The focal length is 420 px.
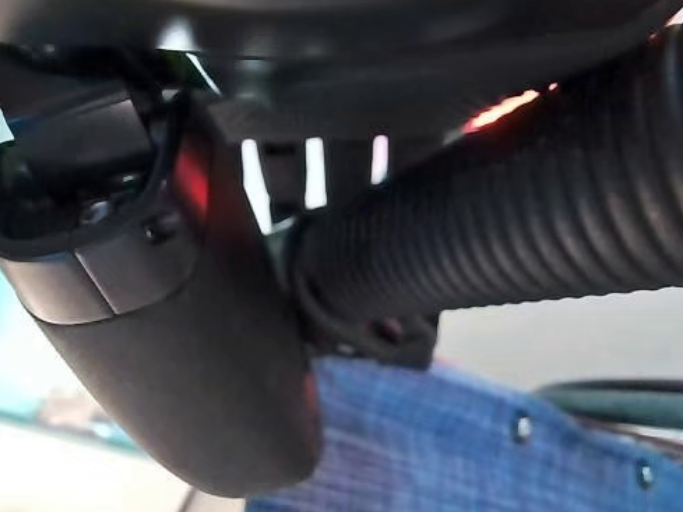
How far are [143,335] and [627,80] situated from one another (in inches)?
3.28

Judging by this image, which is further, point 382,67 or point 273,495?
point 273,495

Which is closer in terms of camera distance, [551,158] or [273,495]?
[551,158]

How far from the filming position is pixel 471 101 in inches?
2.75

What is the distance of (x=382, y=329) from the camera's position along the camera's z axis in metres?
0.10

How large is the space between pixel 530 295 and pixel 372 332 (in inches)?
1.39

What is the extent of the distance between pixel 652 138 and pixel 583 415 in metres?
0.32

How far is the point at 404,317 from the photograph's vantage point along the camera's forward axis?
0.10m

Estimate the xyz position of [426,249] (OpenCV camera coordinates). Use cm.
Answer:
(1.5, -0.1, 8.0)

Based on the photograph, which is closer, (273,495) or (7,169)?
(7,169)

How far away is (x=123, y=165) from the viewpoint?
0.06 meters

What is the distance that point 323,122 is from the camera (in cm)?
7.3

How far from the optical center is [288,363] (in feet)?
0.30

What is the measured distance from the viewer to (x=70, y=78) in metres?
0.06

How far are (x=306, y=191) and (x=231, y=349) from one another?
0.04 metres

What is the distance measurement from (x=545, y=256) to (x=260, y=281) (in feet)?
0.16

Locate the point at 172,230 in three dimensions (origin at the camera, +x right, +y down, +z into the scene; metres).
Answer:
(-0.026, -0.004, 0.063)

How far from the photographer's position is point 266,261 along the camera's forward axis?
83 millimetres

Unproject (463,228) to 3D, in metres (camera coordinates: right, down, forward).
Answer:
(0.021, -0.005, 0.076)

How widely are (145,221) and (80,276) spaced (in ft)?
0.05

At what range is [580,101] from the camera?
2.65 inches
